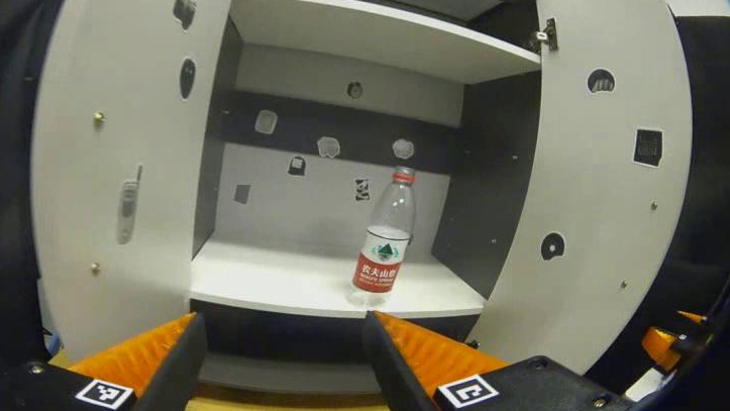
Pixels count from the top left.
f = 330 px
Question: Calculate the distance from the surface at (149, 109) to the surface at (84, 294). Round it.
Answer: 15 centimeters

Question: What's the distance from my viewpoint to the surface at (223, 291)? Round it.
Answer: 40 centimeters

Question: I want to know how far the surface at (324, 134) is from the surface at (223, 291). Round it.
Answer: 39 centimeters

